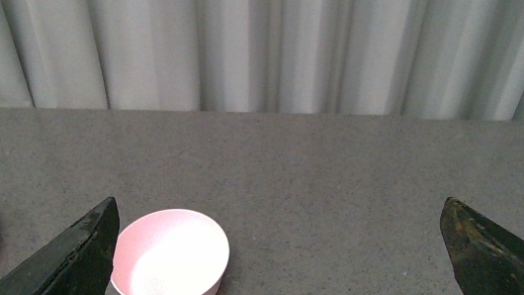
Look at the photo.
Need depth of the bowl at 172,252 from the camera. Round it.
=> 45 cm
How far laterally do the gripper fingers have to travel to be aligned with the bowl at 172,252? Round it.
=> 9 cm to the left
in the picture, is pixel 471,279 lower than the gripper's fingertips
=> Yes
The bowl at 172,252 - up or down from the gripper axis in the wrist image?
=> Down
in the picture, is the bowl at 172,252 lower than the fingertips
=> Yes
